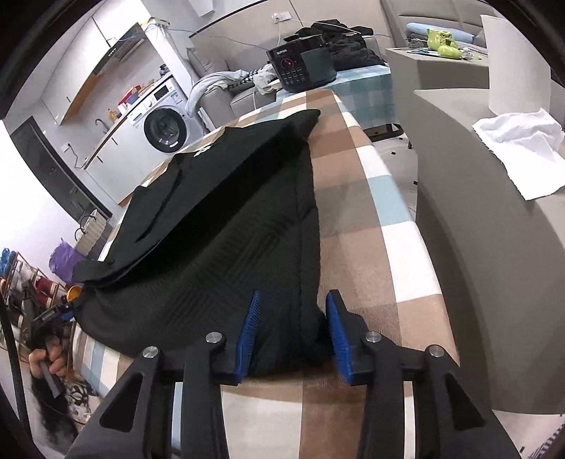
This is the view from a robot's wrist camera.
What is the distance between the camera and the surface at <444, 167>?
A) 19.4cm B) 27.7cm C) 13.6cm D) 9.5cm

A

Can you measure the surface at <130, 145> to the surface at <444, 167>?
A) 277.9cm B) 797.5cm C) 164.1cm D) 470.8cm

A

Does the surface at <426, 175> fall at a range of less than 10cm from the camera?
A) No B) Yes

A

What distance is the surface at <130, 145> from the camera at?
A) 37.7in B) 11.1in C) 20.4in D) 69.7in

D

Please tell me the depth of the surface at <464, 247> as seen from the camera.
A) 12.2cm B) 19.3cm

B

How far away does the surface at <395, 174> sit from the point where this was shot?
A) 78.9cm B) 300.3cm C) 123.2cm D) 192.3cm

A

